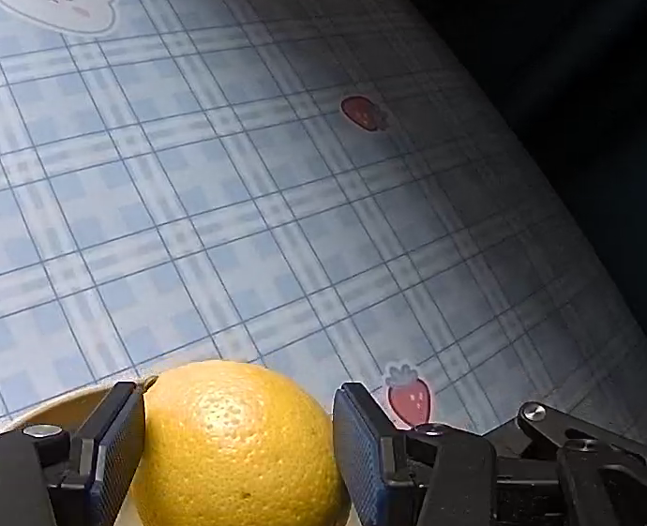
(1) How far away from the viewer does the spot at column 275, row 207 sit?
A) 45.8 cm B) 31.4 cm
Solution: B
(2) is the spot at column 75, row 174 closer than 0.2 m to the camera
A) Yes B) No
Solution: B
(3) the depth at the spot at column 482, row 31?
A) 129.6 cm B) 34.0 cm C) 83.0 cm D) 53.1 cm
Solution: D
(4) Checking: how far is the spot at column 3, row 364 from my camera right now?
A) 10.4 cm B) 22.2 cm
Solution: B
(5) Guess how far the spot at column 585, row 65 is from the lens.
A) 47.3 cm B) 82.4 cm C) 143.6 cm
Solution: A
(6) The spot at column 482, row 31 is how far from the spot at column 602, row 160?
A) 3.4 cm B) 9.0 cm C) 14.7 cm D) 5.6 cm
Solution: C
